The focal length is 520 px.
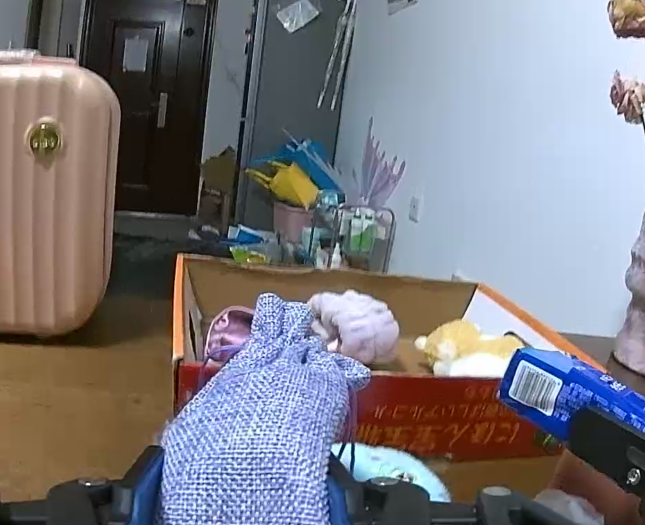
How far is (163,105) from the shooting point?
4.43 m

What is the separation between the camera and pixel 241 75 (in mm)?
4510

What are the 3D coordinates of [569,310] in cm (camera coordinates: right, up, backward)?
(57.2, -9.2, -109.7)

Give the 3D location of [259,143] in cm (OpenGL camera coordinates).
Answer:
(-35.4, 69.9, -298.1)

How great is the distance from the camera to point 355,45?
282.3 cm

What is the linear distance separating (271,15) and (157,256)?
7.029 ft

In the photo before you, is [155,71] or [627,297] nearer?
[627,297]

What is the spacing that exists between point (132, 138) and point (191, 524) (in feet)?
15.74

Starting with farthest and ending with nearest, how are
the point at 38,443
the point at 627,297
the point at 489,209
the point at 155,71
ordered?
the point at 155,71 > the point at 489,209 > the point at 627,297 > the point at 38,443

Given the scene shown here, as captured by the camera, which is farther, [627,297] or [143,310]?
[627,297]

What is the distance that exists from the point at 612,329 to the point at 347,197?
184.7 cm

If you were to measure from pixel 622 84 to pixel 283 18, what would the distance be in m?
2.60

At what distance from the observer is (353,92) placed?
2.82 m

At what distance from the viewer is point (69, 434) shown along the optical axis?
296 mm

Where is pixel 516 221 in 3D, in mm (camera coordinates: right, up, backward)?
(527, 121, -1343)

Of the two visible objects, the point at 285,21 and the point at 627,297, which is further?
the point at 285,21

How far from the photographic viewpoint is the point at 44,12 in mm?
3327

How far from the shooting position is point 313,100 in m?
3.00

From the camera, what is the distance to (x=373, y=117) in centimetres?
249.9

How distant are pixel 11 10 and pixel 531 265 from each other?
9.769 feet

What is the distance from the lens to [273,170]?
9.334ft

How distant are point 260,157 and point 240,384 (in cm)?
293.3

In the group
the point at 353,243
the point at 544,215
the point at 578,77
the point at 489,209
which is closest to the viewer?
the point at 578,77
